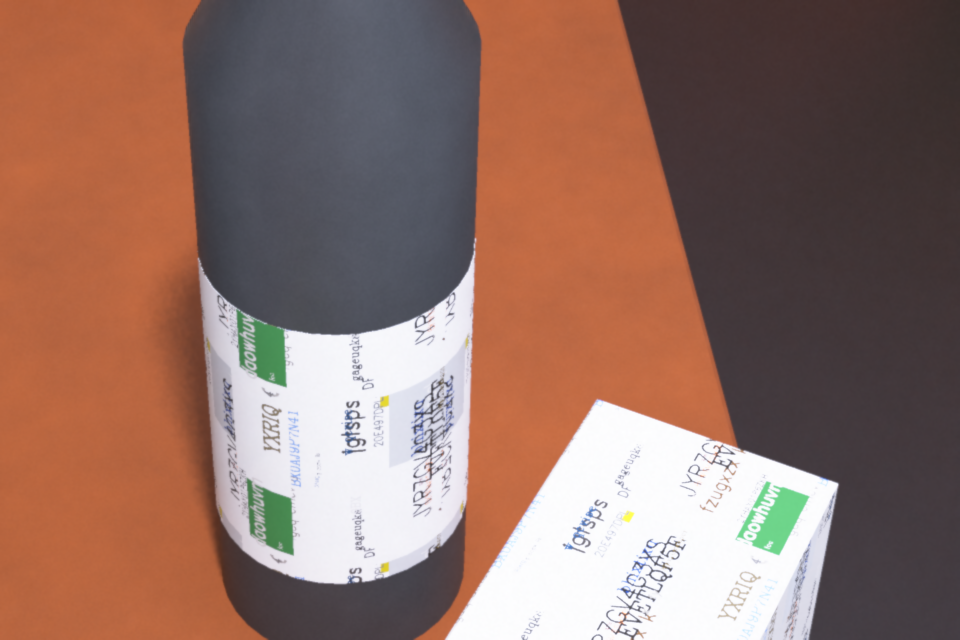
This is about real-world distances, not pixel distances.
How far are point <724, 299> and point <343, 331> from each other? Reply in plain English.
1.20 meters
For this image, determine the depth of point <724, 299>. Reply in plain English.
That's 1.88 meters.
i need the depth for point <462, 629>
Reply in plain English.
It's 0.54 meters away.
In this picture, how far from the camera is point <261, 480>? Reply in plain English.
That's 0.76 meters.
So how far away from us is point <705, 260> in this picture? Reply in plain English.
Estimated at 1.92 meters.
